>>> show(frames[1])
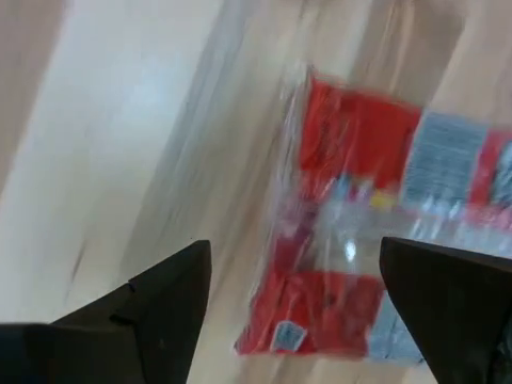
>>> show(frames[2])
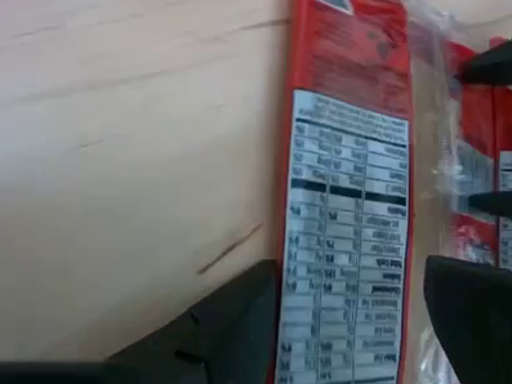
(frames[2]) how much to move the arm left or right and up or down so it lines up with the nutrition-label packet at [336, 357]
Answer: Left: 0 cm; down: 2 cm
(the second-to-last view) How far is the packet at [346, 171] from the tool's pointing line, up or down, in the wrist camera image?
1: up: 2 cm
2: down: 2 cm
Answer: 1
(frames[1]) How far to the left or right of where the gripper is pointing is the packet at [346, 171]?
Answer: Right: 2 cm
